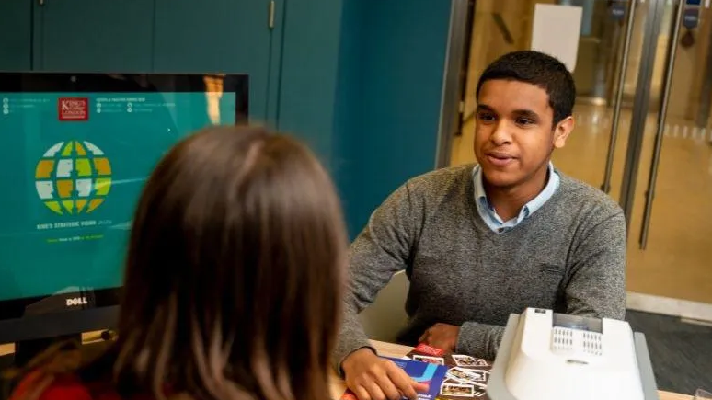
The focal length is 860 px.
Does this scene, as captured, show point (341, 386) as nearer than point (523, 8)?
Yes

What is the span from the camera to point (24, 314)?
126 cm

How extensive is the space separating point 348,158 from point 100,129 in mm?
2684

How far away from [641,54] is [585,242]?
228 centimetres

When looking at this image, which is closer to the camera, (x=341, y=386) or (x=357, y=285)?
(x=341, y=386)

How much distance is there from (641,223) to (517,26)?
1083mm

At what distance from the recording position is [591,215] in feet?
6.02

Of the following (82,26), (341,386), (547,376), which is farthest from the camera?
(82,26)

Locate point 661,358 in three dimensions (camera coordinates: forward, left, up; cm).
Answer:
(353, -126, -65)

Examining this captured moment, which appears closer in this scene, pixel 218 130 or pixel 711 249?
pixel 218 130

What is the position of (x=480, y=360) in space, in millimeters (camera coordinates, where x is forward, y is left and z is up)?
(1593, -232, -298)

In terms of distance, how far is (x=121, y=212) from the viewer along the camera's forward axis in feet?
4.32

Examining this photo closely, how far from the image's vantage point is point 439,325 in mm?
1790

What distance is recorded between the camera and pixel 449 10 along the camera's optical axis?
3.79 metres

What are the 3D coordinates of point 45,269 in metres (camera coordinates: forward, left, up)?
(1.27, 0.46, -0.10)

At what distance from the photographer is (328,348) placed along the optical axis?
34.4 inches

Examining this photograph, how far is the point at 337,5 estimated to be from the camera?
141 inches

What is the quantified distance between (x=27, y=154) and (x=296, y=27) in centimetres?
246

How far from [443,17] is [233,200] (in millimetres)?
3178

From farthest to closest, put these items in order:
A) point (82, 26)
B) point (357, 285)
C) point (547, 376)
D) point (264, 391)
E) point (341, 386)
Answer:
point (82, 26), point (357, 285), point (341, 386), point (547, 376), point (264, 391)

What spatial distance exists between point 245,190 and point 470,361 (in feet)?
2.98

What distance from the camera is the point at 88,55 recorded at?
365 cm

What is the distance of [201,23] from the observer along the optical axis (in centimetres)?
359
